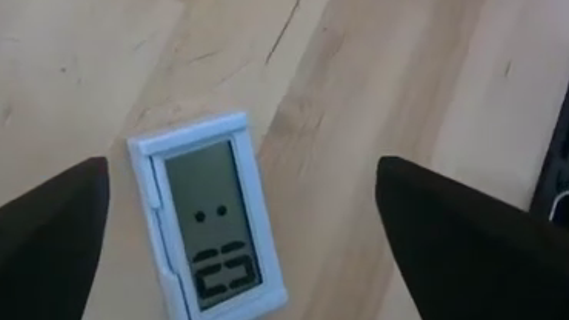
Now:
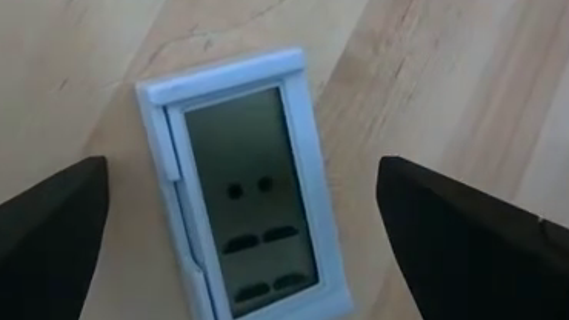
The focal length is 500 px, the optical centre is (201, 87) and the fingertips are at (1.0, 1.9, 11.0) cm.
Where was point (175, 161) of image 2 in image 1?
[157, 194]
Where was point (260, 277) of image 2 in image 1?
[220, 280]
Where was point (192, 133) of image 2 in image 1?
[170, 174]
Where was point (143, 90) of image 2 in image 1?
[134, 143]
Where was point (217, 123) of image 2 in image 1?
[187, 167]
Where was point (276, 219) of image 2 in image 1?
[229, 236]
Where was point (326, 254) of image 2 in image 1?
[267, 262]
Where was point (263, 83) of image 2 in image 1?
[219, 138]
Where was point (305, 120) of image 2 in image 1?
[249, 164]
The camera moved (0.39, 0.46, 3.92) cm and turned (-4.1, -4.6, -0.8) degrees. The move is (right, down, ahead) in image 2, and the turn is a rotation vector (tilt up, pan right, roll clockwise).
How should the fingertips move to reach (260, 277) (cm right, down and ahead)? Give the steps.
Match in image 1: (220, 280)
Lens distortion: small
Without the rotation = (220, 280) rotated by (4.1, 4.6, 0.8) degrees = (257, 241)
Shift in y = 241 - 277 = -36 px
Pixels from centre = 241 - 87 = 154 px
Depth = (focal length * move down - pixels from centre * move ahead) / shift = (500 * 0.46 - 154 * 3.92) / (-36) = (230 - 603.68) / (-36) = -373.68 / (-36) = 10.4 cm
Right of the camera = (x - centre x) * depth / focal length = (260 - 201) * 10.4 / 500 = 1.2 cm
Down from the camera = (y - centre y) * depth / focal length = (277 - 87) * 10.4 / 500 = 4.0 cm
Offset = (right, down, depth) - fingertips = (1.2, 4.0, 10.4) - (1.0, 1.9, 11.0) = (0.2, 2.1, -0.6) cm
Between the fingers? maybe
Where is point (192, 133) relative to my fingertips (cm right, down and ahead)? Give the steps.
Match in image 1: (170, 174)
Lens distortion: small
Without the rotation = (170, 174) rotated by (4.1, 4.6, 0.8) degrees = (209, 137)
Shift in x = 209 - 192 = 17 px
Pixels from centre = 209 - 201 = 8 px
Depth = (focal length * move right - pixels from centre * move ahead) / shift = (500 * 0.39 - 8 * 3.92) / 17 = (195 - 31.36) / 17 = 163.64 / 17 = 9.6 cm
Right of the camera = (x - centre x) * depth / focal length = (192 - 201) * 9.6 / 500 = -0.2 cm
Down from the camera = (y - centre y) * depth / focal length = (133 - 87) * 9.6 / 500 = 0.9 cm
Offset = (right, down, depth) - fingertips = (-0.2, 0.9, 9.6) - (1.0, 1.9, 11.0) = (-1.2, -1.0, -1.4) cm
Between the fingers? maybe
